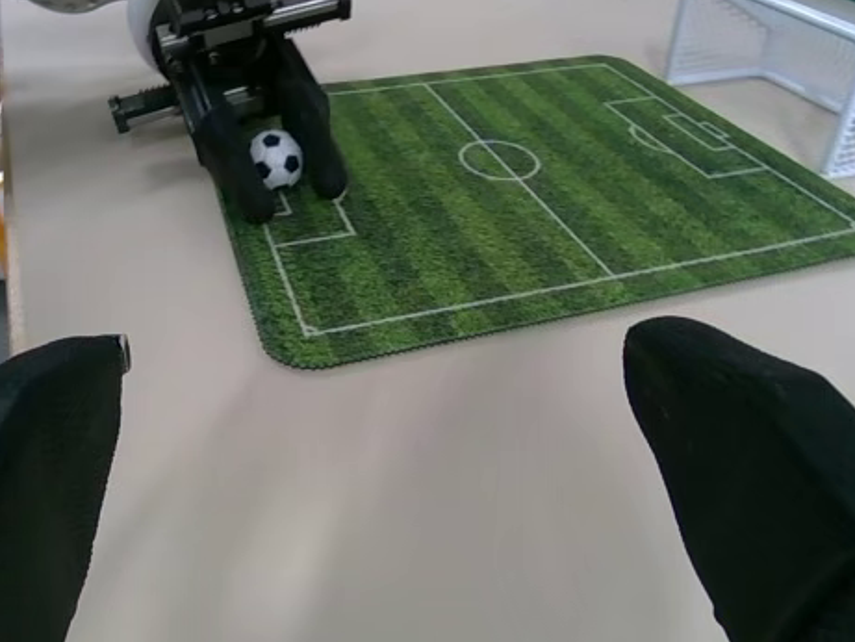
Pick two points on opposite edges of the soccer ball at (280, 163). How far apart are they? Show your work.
Physical size ~ 2.3 cm
Opposite edges: (266, 130), (290, 186)
Size in pixels = sqrt((290 - 266)**2 + (186 - 130)**2) = 61 px
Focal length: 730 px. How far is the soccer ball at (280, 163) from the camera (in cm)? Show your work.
Depth = focal length * physical size / size in pixels = 730 * 2.3 / 61 = 27.5 cm
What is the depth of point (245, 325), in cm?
22.1
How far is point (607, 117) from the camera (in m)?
0.34
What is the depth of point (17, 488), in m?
0.07
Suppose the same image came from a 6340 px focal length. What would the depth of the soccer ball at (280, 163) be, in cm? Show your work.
Depth = focal length * physical size / size in pixels = 6340 * 2.3 / 61 = 239.0 cm
